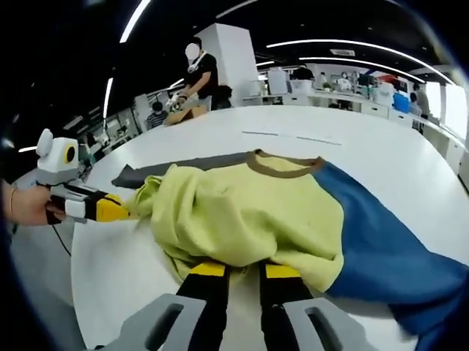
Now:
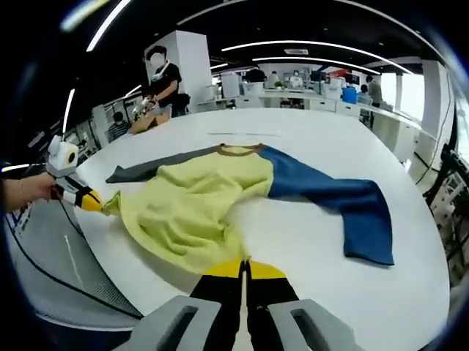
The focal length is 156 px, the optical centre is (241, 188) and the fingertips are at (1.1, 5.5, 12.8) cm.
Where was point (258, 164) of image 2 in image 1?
[316, 200]
